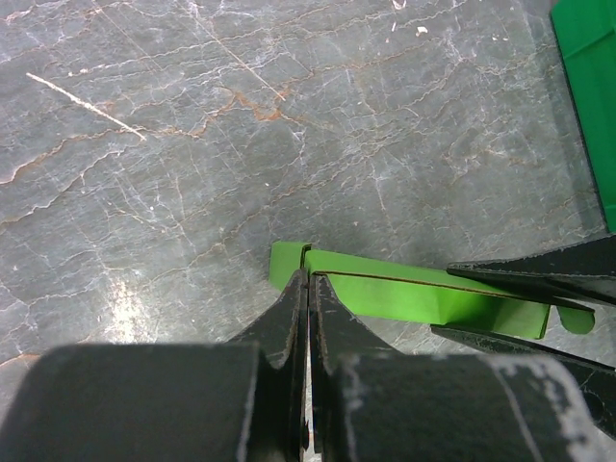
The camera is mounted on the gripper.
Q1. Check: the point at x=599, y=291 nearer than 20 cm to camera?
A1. Yes.

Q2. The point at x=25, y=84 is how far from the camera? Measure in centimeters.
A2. Close to 20.5 cm.

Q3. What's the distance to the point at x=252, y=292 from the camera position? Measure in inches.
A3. Depth: 8.9 in.

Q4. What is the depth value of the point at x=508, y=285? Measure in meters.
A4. Maybe 0.165 m.

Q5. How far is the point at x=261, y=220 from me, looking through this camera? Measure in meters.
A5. 0.232 m.

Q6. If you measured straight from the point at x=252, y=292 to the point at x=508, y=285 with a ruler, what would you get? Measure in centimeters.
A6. Approximately 13.8 cm.

